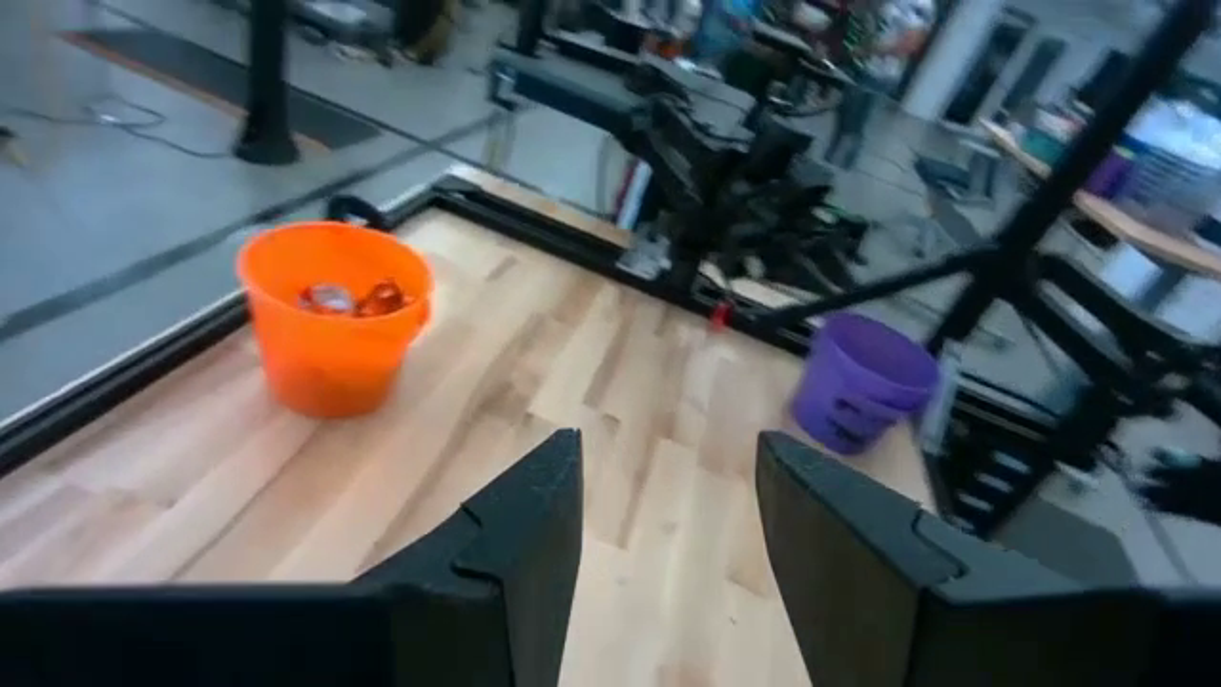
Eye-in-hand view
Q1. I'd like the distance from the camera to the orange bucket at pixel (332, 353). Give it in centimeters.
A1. 47.2 centimeters

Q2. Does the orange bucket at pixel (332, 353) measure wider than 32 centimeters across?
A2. No

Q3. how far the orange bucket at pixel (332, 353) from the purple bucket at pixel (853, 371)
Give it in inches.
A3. 19.7 inches

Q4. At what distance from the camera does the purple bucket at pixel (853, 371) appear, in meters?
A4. 0.650 meters

